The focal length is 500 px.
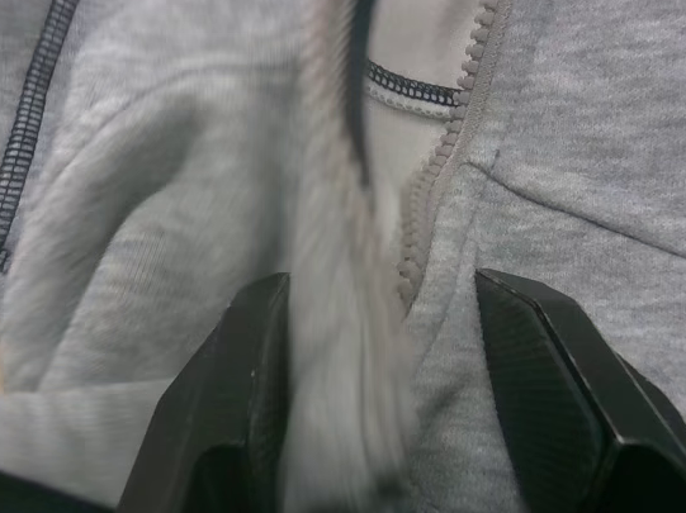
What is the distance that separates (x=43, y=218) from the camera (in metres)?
0.090

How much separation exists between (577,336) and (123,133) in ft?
0.276

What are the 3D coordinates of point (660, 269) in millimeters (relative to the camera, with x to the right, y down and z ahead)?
(60, 2, 95)

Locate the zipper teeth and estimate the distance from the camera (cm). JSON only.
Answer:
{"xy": [455, 138], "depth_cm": 10.3}

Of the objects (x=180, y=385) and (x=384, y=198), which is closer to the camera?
(x=180, y=385)

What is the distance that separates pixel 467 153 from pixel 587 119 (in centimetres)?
2.4

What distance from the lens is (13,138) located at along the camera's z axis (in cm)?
9.5

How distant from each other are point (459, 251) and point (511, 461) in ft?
0.126

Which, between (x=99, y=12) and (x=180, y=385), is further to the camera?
(x=99, y=12)

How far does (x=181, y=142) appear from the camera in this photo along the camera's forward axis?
0.308 feet

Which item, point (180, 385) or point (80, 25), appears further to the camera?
point (80, 25)

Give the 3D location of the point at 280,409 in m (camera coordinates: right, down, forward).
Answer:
(-0.009, 0.022, 0.071)

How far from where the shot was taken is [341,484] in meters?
0.074

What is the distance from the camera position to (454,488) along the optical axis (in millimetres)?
85

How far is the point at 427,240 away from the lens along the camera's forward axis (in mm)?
96

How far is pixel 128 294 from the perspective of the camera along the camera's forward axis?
0.084 meters

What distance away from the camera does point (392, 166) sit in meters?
0.101

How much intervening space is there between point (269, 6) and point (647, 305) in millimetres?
94
